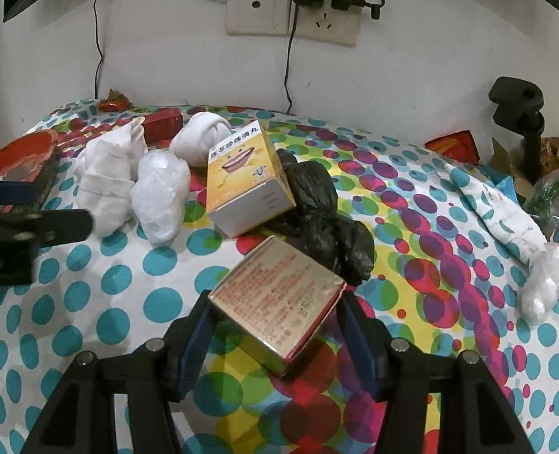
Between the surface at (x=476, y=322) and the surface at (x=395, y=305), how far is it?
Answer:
73mm
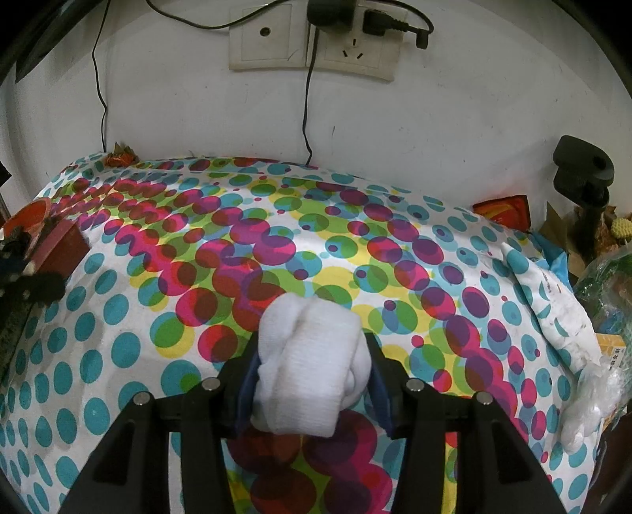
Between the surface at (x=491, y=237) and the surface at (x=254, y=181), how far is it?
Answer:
268mm
